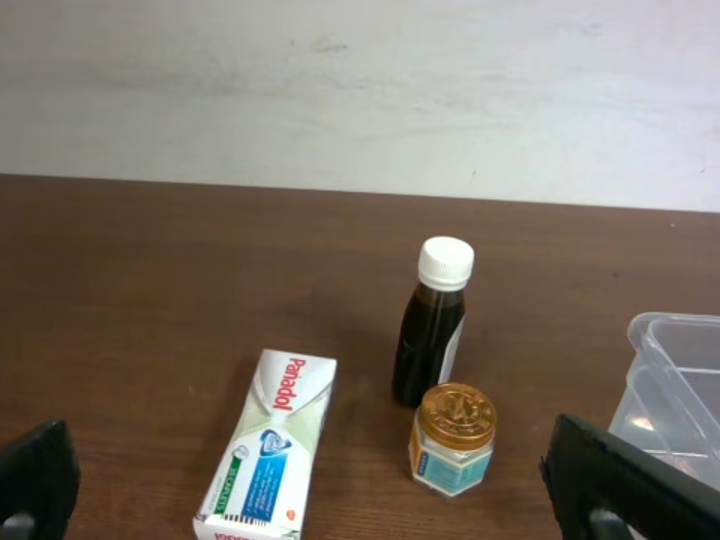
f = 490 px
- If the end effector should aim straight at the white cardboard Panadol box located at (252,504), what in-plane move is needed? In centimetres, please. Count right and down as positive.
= [-3.0, +13.3]
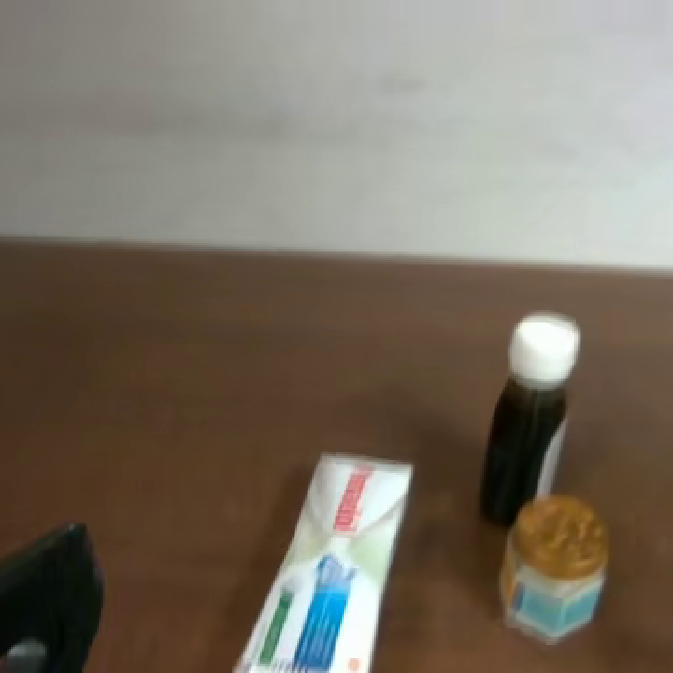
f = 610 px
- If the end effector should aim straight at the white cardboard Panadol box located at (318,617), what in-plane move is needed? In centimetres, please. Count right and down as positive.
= [-3.2, +14.0]
